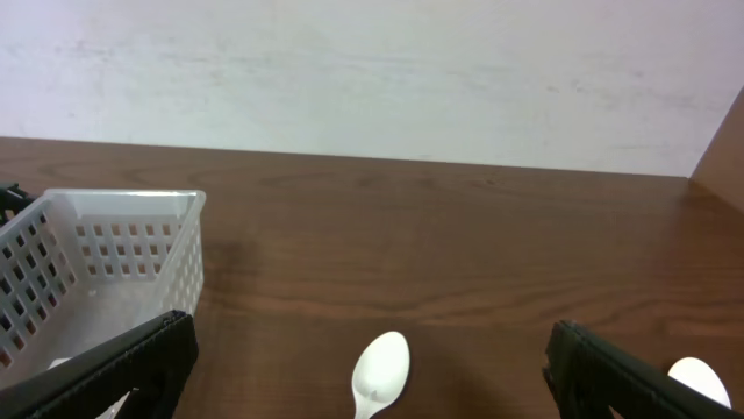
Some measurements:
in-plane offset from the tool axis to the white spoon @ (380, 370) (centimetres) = 0.8 to the right / 15.2 down
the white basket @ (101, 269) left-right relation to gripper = left
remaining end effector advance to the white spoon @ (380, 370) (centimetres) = 13.0
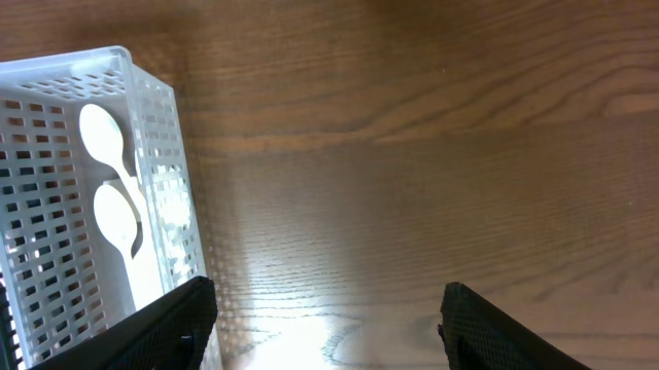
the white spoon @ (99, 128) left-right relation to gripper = left
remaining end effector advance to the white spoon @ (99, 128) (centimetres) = 23.4
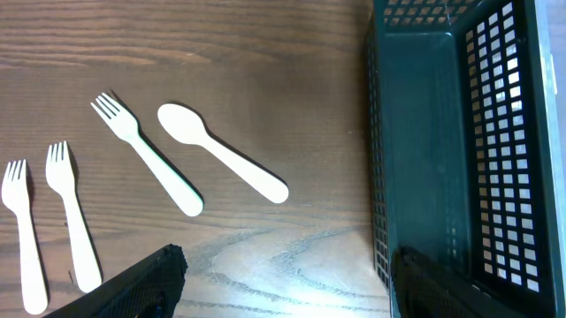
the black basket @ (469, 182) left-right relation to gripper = right
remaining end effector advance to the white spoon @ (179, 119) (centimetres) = 22.1
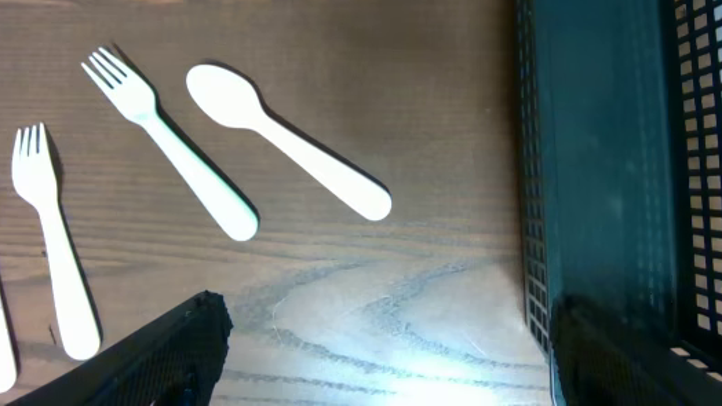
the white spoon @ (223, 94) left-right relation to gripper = left
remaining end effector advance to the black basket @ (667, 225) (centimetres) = 17.7
